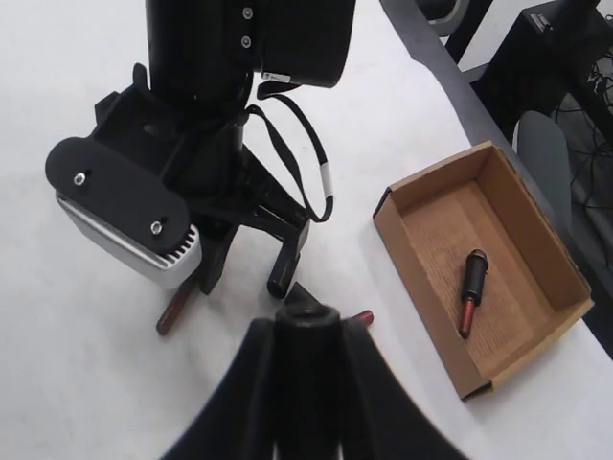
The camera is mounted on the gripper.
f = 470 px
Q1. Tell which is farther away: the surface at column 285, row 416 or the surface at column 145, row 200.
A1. surface at column 145, row 200

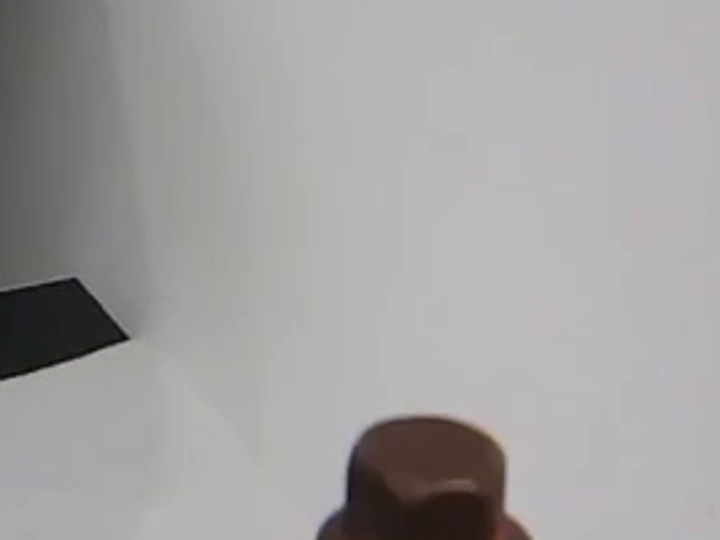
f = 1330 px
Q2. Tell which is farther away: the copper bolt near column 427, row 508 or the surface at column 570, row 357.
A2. surface at column 570, row 357

